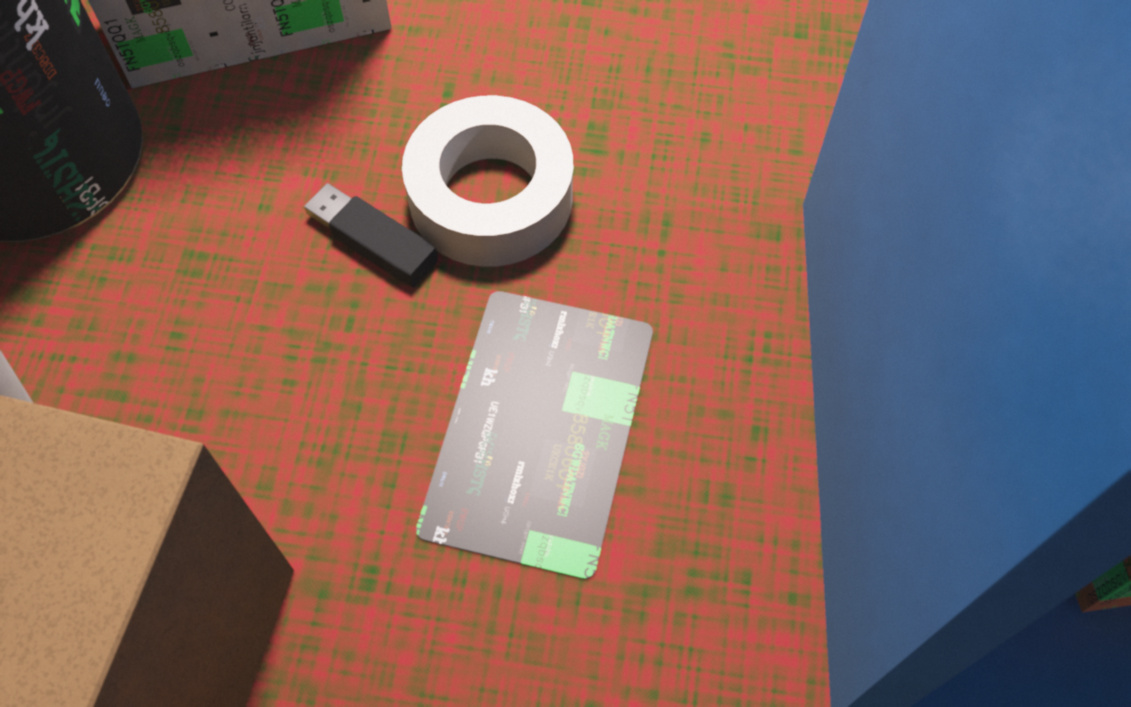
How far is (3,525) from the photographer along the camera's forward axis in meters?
0.241

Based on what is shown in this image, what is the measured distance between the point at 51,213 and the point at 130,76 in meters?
0.065

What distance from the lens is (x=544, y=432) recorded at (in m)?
0.355

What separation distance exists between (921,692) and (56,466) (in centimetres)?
20.5

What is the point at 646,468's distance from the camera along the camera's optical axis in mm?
351

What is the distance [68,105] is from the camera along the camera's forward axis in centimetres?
35.0

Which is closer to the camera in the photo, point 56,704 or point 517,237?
point 56,704

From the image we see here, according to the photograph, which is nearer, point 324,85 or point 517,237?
point 517,237

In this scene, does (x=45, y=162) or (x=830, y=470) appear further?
(x=45, y=162)

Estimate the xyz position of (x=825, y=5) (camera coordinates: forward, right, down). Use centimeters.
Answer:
(43.5, 9.7, -13.0)

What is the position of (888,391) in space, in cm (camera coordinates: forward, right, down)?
(27.2, 7.5, 0.9)

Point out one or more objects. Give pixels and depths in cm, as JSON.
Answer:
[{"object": "card", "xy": [537, 435], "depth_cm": 35.5}, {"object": "plug", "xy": [373, 234], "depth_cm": 37.7}]

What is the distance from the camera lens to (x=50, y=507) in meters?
0.243

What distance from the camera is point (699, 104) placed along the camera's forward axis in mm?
413

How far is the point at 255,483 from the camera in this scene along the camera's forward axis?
348mm

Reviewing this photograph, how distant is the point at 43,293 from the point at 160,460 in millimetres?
160

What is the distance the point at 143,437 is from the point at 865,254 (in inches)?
7.12

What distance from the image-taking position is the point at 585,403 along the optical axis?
14.15 inches
